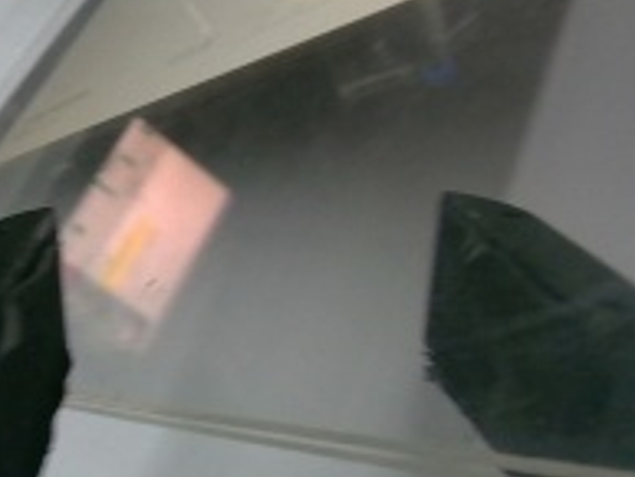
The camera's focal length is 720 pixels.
Depth to the point at [544, 304], please. Report lengths in millimeters. No need to be exact. Spell it out.
eighty-one millimetres
Kindly provide the distance between the point at [541, 202] and the point at [505, 419]. Report lengths in millimeters. No need to be exact. Spell it out.
seventy-nine millimetres
camera to the point at [541, 202] distance pls
Report lengths in millimeters. No need to be exact. Spell it out.
one hundred fifty-six millimetres
